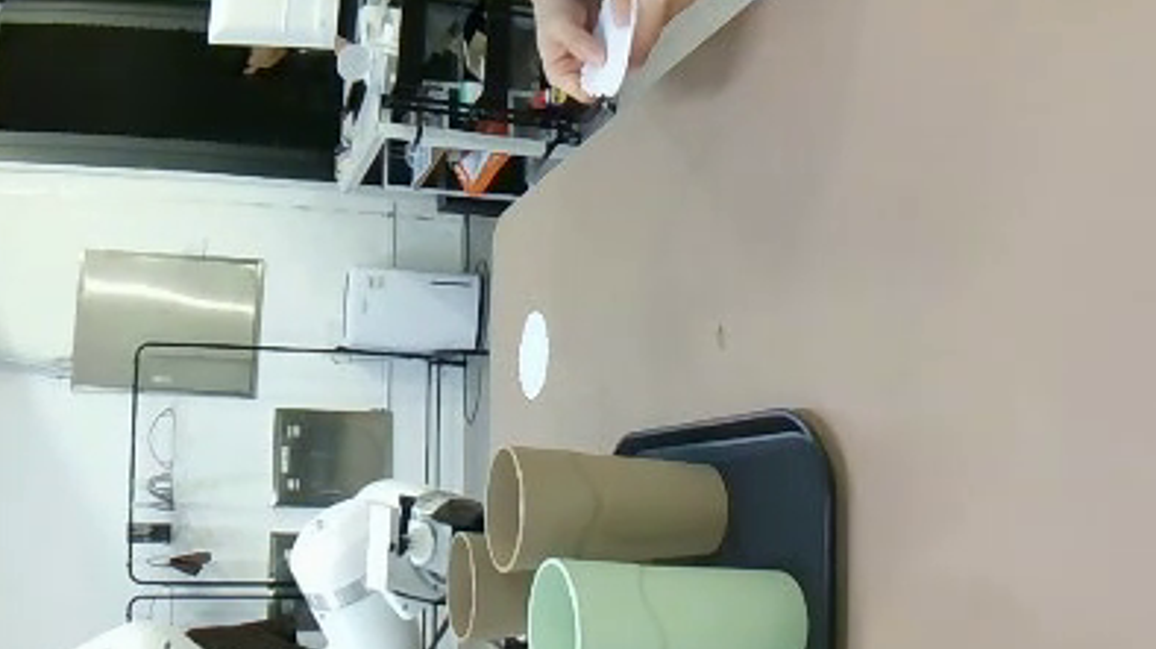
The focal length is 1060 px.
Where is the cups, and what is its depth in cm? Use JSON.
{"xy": [688, 632], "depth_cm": 59.9}
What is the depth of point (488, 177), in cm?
372.6
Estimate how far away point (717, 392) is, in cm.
76.1
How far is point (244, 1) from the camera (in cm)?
315.1
